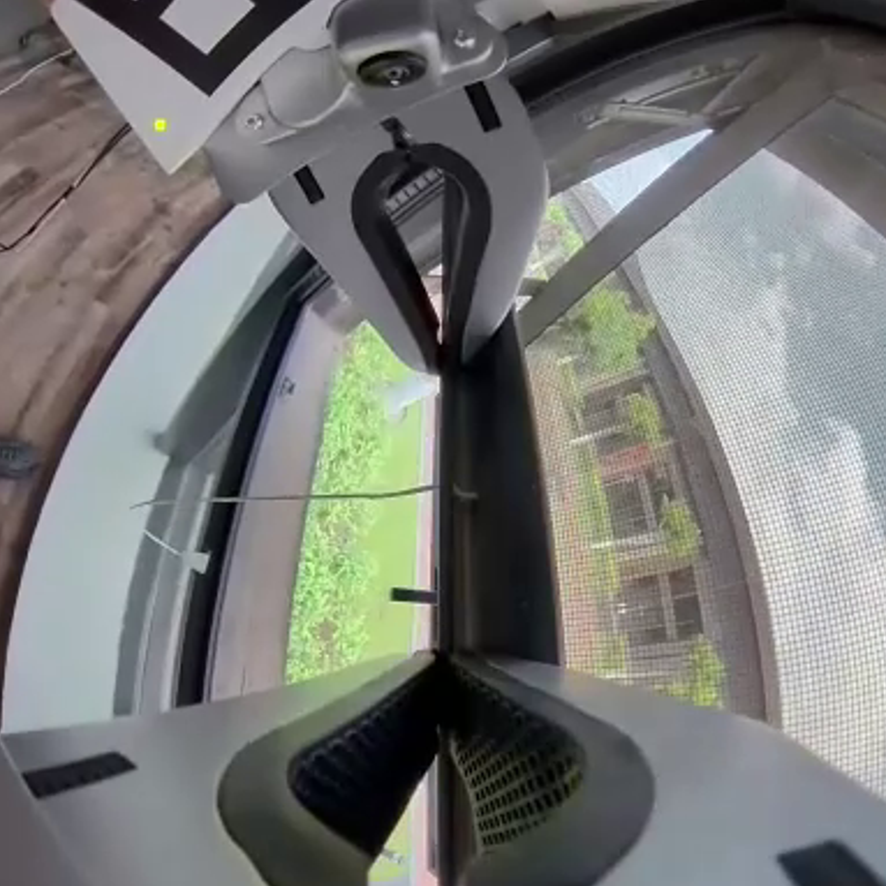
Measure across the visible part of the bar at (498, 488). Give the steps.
Actual size: about 3.9 cm
Edges: (443, 488), (542, 488)
Size in the image = 542 - 443 = 99 px
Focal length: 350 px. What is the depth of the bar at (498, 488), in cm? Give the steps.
Depth = focal length * actual size / size in the image = 350 * 3.9 / 99 = 13.8 cm
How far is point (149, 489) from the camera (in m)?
0.862
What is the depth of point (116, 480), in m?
0.788
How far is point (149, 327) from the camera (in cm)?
94.2
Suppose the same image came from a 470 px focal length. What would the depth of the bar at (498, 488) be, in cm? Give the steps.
Depth = focal length * actual size / size in the image = 470 * 3.9 / 99 = 18.5 cm
